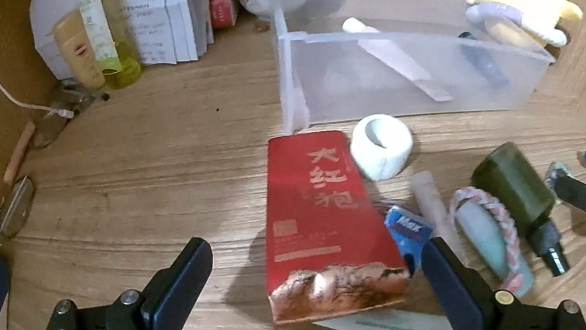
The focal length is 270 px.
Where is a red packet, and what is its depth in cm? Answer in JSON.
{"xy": [333, 259], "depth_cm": 10.2}
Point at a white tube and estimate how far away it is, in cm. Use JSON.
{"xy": [387, 50], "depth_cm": 15.2}
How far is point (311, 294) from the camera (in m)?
0.093
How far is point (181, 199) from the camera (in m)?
0.160
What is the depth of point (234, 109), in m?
0.212
